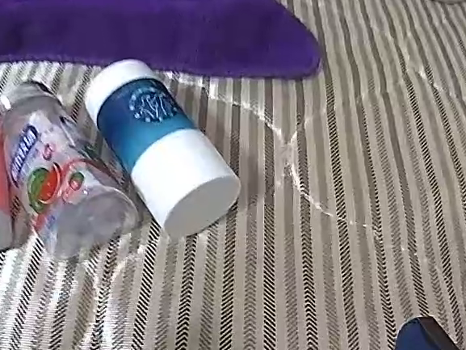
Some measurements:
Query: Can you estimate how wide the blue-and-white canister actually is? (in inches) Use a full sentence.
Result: Measured across, the blue-and-white canister comes to 1.2in.
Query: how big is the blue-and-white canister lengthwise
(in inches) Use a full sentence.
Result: Along its longest axis, the blue-and-white canister measures 3.2in.
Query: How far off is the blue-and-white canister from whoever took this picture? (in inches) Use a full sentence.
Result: The blue-and-white canister sits 7.1in from the camera.
